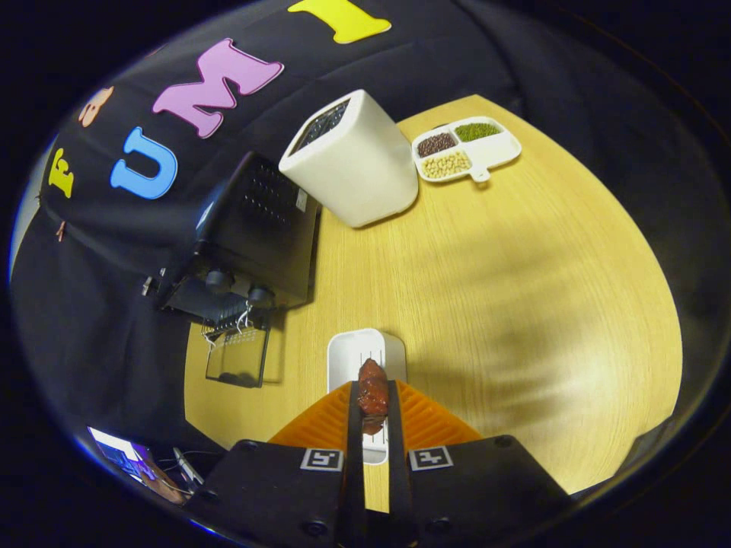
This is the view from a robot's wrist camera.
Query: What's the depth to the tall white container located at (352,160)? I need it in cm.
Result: 25.2 cm
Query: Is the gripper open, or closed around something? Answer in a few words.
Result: Closed around something
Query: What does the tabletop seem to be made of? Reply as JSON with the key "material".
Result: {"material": "wood"}
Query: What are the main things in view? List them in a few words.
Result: Toaster oven, white container, divided dish, white tray, reddish-brown item, colorful letters, table, gripper
